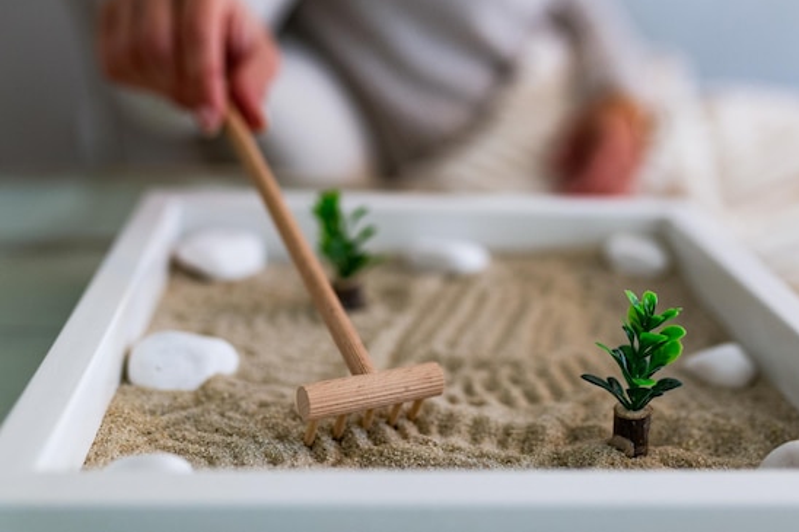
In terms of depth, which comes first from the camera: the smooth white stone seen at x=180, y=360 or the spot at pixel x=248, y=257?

Closer: the smooth white stone seen at x=180, y=360

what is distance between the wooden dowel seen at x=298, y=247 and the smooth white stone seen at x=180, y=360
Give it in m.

Roughly 0.067 m.

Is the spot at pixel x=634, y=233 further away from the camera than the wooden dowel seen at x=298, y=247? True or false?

True

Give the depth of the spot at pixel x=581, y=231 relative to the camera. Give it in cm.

73.7 cm.

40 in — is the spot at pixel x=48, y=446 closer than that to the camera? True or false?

True

